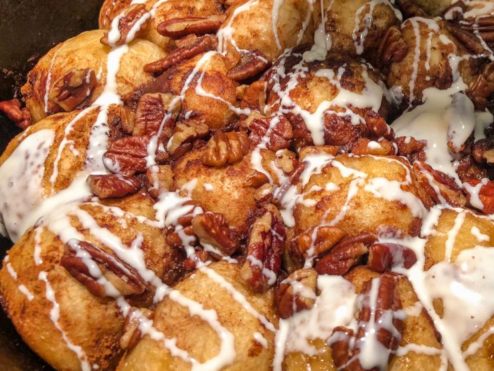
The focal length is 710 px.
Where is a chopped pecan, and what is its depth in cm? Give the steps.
Location: (104, 266)
Edges: (65, 252), (144, 291)
Apparent size = sqrt((144 - 65)^2 + (291 - 252)^2) = 88 px
Actual size ≈ 3.1 cm
Distance from the camera = focal length * actual size / apparent size = 710 * 3.1 / 88 = 25.0 cm
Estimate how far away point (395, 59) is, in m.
0.307
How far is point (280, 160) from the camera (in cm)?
28.0
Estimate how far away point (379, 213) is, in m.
0.256
